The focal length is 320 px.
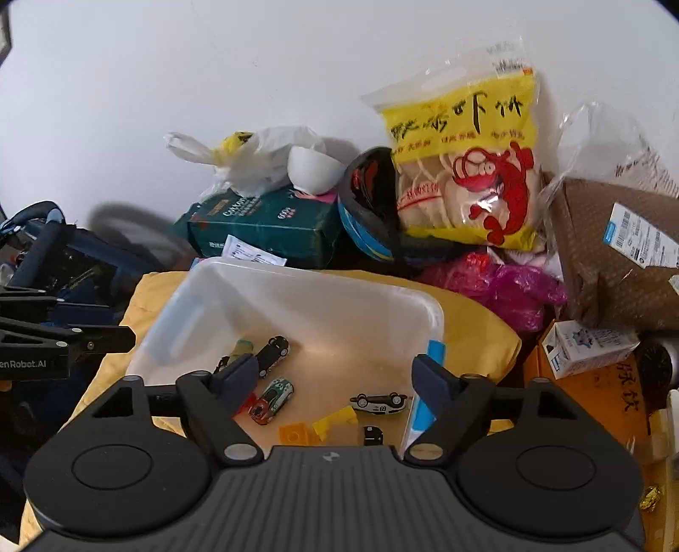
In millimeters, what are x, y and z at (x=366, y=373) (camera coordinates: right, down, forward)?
(35, 107, 381)

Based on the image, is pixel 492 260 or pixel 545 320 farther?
pixel 492 260

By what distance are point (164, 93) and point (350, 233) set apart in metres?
0.541

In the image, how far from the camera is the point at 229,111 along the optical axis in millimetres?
551

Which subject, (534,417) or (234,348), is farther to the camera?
(234,348)

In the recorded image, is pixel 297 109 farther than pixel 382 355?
Yes

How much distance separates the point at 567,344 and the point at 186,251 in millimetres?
998

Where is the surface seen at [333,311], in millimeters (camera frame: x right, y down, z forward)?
(-5, 27, 339)

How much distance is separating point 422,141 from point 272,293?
29.6 centimetres

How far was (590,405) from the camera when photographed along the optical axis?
0.751 ft

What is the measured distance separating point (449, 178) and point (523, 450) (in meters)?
0.390

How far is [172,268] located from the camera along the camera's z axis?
3.300 ft

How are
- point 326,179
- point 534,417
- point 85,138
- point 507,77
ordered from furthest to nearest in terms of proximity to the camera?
point 85,138 > point 326,179 > point 507,77 > point 534,417

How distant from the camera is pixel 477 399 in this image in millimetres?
76

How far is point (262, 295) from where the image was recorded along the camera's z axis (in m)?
0.357

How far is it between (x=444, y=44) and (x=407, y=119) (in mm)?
147

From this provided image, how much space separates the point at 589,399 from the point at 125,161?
109.5 cm

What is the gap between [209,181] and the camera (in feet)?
2.316

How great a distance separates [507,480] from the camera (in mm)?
44

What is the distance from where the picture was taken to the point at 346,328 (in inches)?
13.97

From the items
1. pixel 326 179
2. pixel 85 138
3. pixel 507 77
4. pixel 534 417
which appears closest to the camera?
pixel 534 417

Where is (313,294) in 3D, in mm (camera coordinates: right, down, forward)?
(-25, 8, 327)

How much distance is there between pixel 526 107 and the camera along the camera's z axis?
12.37 inches
